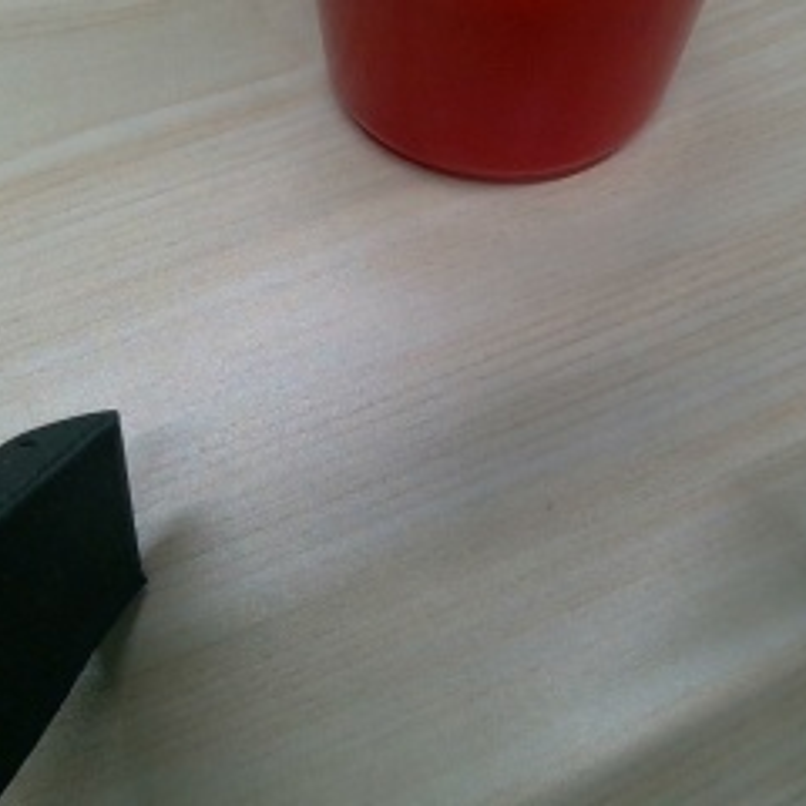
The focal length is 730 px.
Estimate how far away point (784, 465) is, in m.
0.106
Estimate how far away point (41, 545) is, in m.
0.068
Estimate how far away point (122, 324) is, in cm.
11.6
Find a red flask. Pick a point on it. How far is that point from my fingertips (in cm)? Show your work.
Where the fingertips would meet: pixel (486, 444), depth: about 11.2 cm
Red flask: pixel (512, 78), depth: about 10.8 cm
Ahead = object depth - fingertip depth = 10.8 - 11.2 = -0.4 cm
Right of the fingertips: about 0.4 cm
Down from the fingertips: about -5.5 cm
Distance = sqrt(ahead^2 + right^2 + down^2) = sqrt((-0.4)^2 + 0.4^2 + (-5.5)^2) = 5.5 cm
